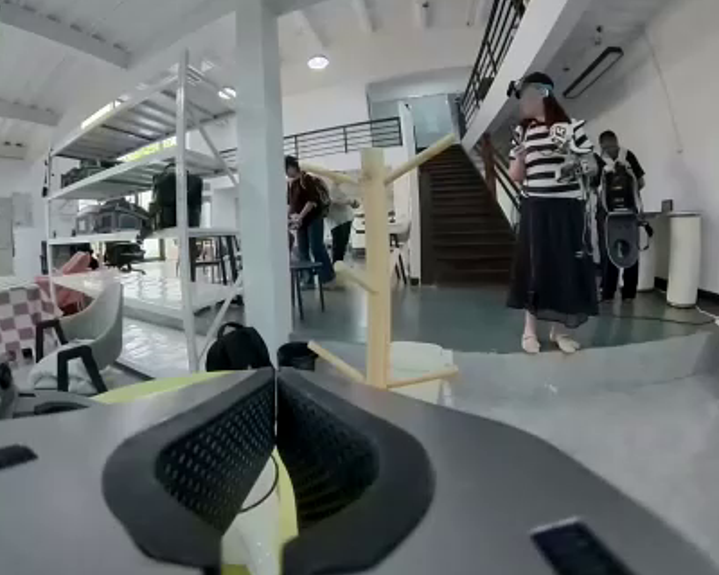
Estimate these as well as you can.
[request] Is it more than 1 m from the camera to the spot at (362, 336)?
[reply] Yes
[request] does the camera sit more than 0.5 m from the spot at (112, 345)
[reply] Yes
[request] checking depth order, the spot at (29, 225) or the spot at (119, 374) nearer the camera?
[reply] The spot at (119, 374)
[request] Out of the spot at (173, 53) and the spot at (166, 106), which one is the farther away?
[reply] The spot at (173, 53)
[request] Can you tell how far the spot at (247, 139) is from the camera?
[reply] Approximately 1.33 m
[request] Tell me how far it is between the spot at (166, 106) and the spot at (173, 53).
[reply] Approximately 0.95 m
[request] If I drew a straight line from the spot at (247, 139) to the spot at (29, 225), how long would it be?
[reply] Approximately 5.05 m
